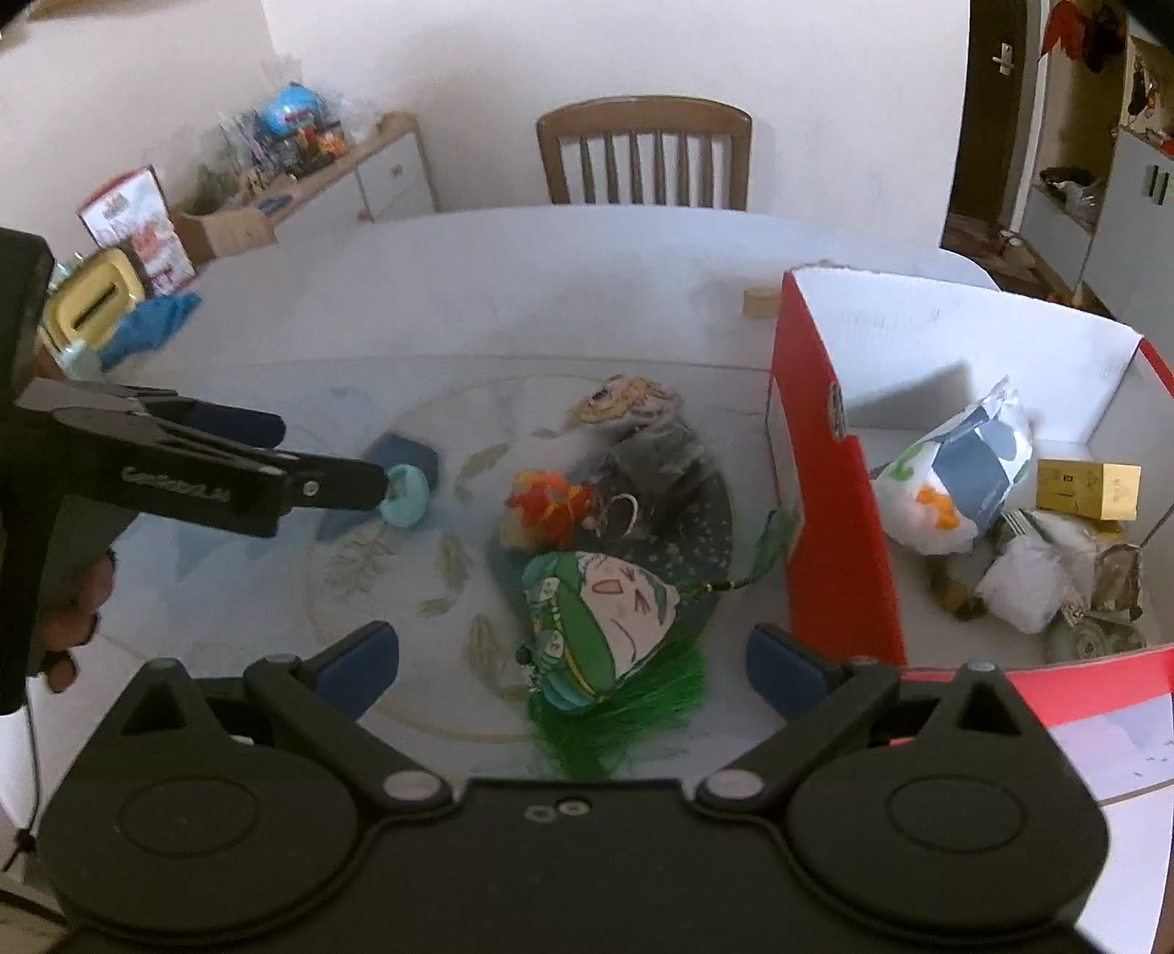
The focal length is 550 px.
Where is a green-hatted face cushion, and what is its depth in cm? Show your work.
Location: (601, 614)
Edges: (545, 697), (618, 559)
Size in the image = √((618 − 545)² + (697 − 559)²) = 156 px
Actual size ≈ 6.7 cm
Distance = focal length × actual size ÷ size in the image = 550 × 6.7 ÷ 156 = 23.6 cm
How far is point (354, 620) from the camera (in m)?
0.28
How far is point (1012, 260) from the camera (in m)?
1.83
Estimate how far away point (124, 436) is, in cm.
11.9
